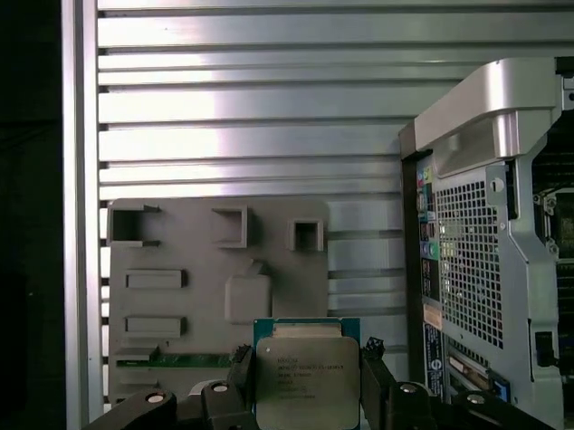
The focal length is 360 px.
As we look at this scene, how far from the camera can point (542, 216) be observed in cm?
35.5

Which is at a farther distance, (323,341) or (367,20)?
(367,20)

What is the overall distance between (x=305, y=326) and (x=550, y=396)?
0.516 ft

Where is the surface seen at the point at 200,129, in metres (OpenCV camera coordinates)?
(-0.090, -0.089, 0.372)

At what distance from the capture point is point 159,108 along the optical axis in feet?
1.22

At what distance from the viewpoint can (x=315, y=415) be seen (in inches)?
5.72

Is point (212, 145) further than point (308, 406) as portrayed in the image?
Yes

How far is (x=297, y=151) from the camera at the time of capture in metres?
0.37

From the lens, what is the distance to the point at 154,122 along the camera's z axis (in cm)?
37.2

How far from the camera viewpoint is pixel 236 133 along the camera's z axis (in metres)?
0.37

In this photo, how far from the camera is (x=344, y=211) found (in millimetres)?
373

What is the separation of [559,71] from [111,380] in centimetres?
44.1

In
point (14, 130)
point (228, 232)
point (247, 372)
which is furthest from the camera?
point (14, 130)

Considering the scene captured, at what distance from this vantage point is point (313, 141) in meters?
0.37

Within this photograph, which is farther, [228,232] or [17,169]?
[17,169]

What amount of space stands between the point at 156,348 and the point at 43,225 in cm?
108.7

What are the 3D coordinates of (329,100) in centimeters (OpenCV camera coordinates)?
(4.4, -12.0, 37.6)

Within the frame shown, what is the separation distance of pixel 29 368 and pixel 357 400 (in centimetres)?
141.7

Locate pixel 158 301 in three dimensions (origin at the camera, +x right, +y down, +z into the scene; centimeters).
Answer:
(-12.8, 8.6, 35.6)

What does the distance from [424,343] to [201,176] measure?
0.28 m

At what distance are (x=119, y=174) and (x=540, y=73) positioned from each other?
0.36 metres

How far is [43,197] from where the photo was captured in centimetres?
119.0

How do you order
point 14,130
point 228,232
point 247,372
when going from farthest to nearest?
point 14,130 > point 228,232 > point 247,372
